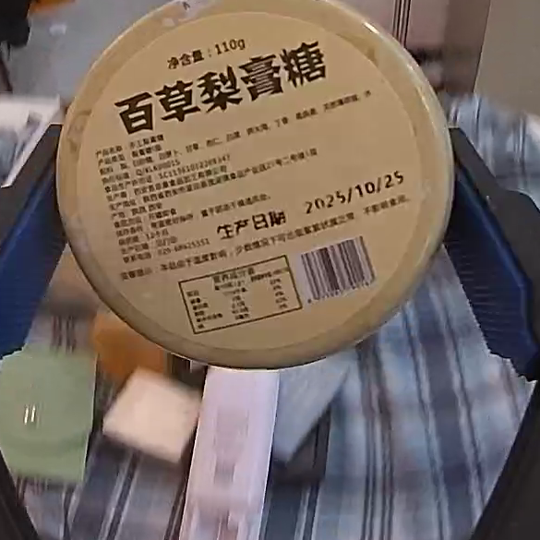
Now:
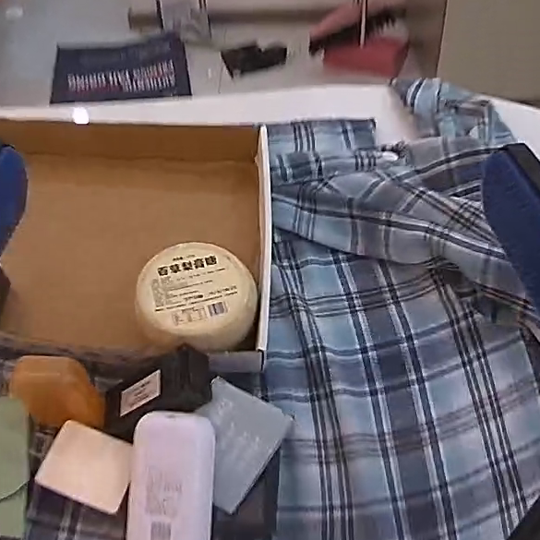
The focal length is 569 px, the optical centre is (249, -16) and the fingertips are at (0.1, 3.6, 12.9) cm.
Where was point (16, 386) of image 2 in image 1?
[85, 341]
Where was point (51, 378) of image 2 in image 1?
[122, 331]
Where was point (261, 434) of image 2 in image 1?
[318, 386]
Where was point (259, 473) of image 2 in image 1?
[315, 422]
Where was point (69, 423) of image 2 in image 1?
[138, 371]
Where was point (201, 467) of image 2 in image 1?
[264, 412]
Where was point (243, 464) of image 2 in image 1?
[301, 412]
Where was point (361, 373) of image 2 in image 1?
[403, 339]
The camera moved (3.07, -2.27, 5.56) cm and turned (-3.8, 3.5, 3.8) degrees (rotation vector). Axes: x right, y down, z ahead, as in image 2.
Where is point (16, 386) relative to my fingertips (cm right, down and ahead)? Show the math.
Same point in image 1: (85, 341)
Lens distortion: too large to triangulate
Depth by eye ≈ 22.6 cm
Right of the camera ≈ -12.3 cm
Down from the camera ≈ 21.2 cm
From the fingertips = (right, down, depth) - fingertips = (-12.3, 21.2, 22.6) - (0.1, 3.6, 12.9) = (-12.4, 17.6, 9.7) cm
Is that point where the fingertips would close? no
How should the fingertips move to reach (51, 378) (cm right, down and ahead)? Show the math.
Same point in image 1: (122, 331)
Lens distortion: too large to triangulate
Depth by eye ≈ 22.7 cm
Right of the camera ≈ -10.2 cm
Down from the camera ≈ 20.2 cm
From the fingertips = (right, down, depth) - fingertips = (-10.2, 20.2, 22.7) - (0.1, 3.6, 12.9) = (-10.3, 16.6, 9.8) cm
Is that point where the fingertips would close? no
